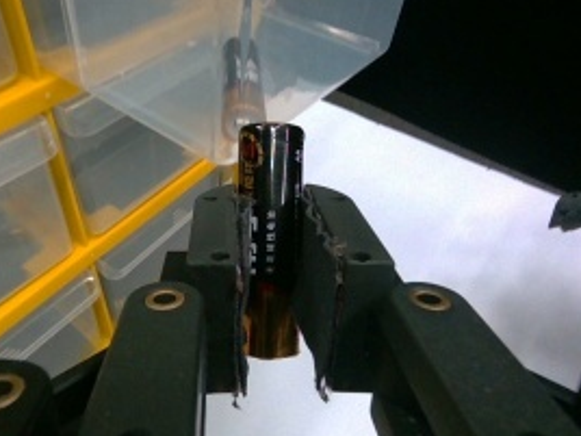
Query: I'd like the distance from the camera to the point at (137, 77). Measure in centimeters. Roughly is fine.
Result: about 14 cm
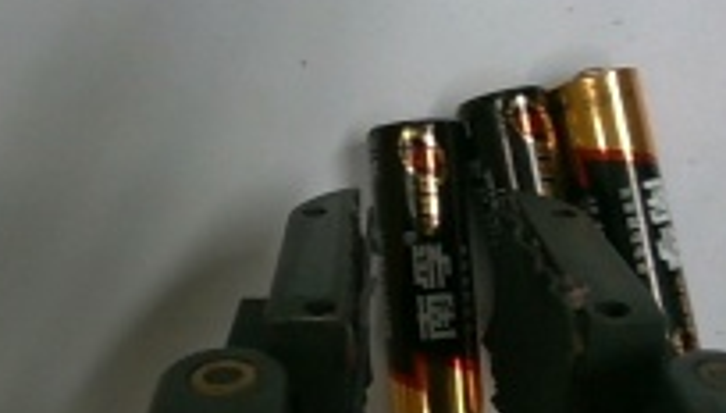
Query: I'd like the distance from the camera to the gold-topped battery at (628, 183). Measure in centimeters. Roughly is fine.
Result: about 11 cm
